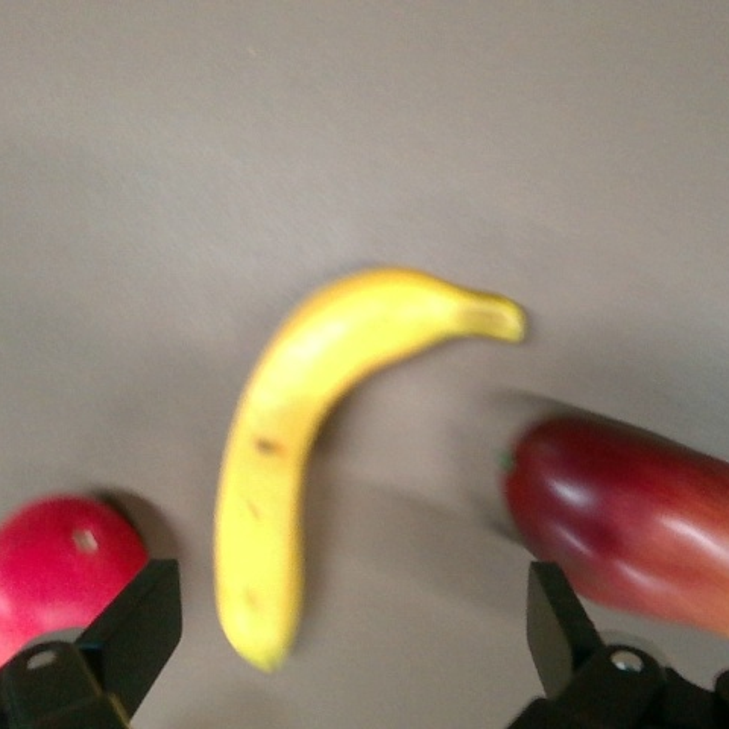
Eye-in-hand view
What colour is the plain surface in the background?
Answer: Grey
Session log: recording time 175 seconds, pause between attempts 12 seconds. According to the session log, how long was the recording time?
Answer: The recording time was 175 seconds.
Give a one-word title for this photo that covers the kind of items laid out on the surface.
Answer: Produce
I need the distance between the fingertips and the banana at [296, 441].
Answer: 8.1 cm
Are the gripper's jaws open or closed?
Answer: Wide open
